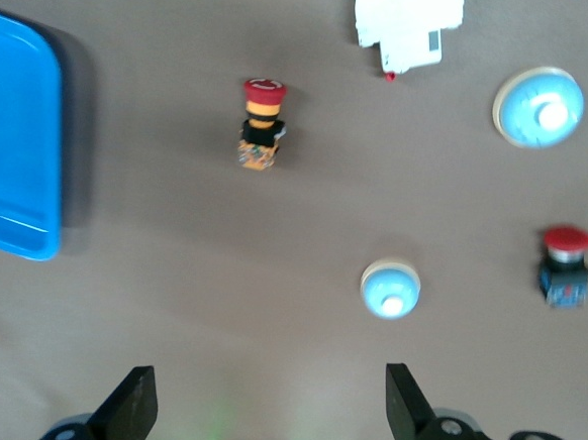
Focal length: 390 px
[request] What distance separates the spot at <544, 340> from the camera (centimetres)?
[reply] 43.9 cm
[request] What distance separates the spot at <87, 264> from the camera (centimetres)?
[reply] 49.6 cm
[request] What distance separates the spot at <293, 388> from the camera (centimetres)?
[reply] 54.0 cm
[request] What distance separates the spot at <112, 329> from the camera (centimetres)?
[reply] 54.3 cm
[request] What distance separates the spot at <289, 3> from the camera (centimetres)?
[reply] 33.0 cm
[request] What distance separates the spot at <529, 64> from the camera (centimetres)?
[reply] 32.2 cm
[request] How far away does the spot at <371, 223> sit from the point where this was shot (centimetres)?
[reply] 40.9 cm
